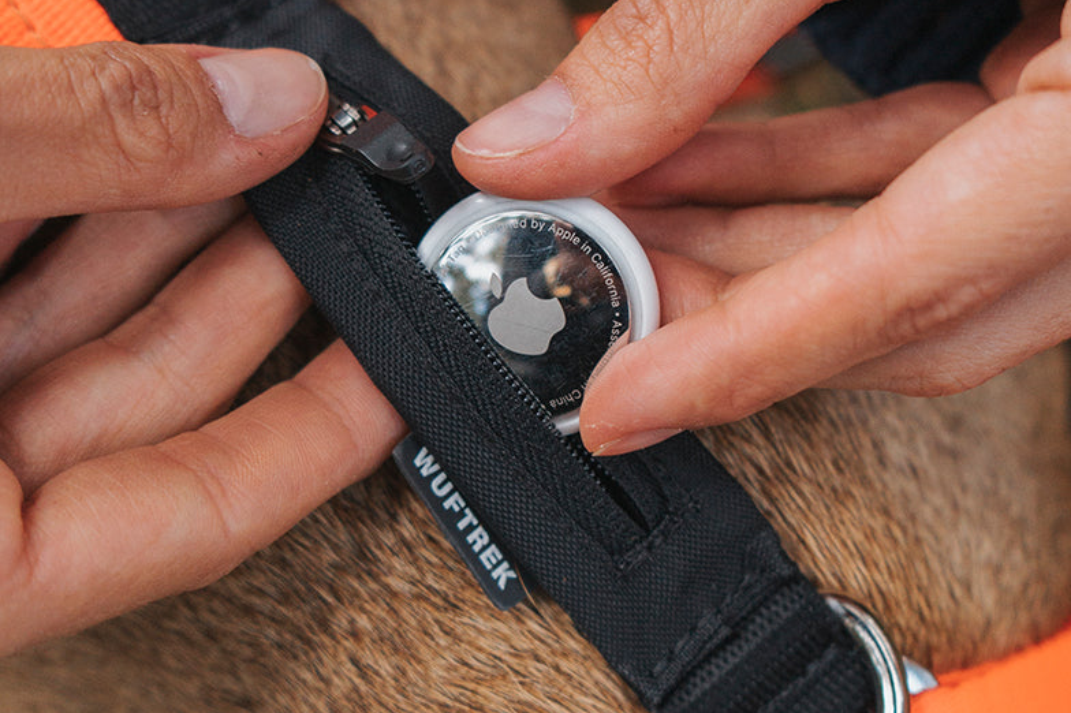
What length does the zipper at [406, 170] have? Estimated 2.8 inches.
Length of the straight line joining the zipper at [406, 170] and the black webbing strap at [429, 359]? Looks like 1.0 inches.
